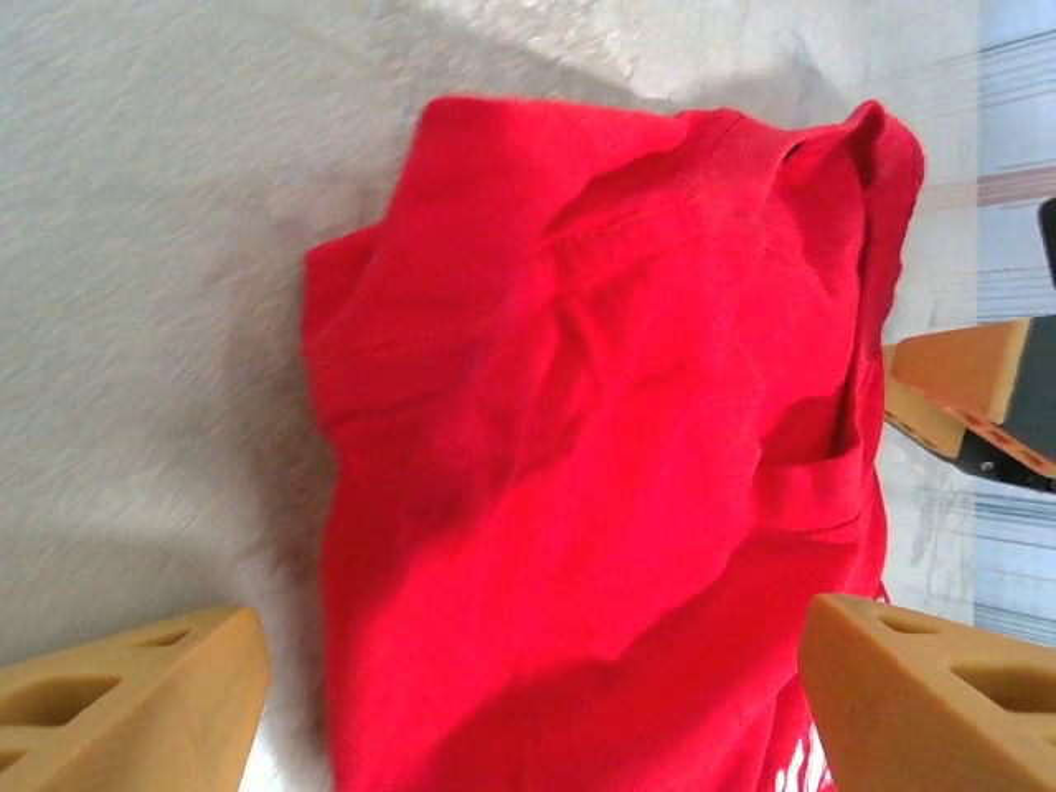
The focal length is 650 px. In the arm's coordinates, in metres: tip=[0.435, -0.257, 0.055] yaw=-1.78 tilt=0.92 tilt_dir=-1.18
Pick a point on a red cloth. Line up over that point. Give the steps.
Red cloth: pixel (596, 363)
Going straight down, the gripper lands at: (451, 601)
Error right in the image: about 0.030 m
Error up in the image: about 0.040 m
Image right, in the arm's axes = (cos(yaw), sin(yaw)) = (cos(-1.78), sin(-1.78)) = (-0.208, -0.978)
Image up, in the arm's axes = (-sin(yaw), cos(yaw)) = (0.978, -0.208)
Move = error right * image right + error up * image up = 0.030 * (-0.208, -0.978) + 0.040 * (0.978, -0.208) = (0.033, -0.038) m
Goal = tip + move = (0.435, -0.257) + (0.033, -0.038) = (0.468, -0.295) m
Length of the move = sqrt(0.033^2 + (-0.038)^2) = 0.050 m
Lined up before the move (within 0.02 m)? 0.050 >= 0.02, so no
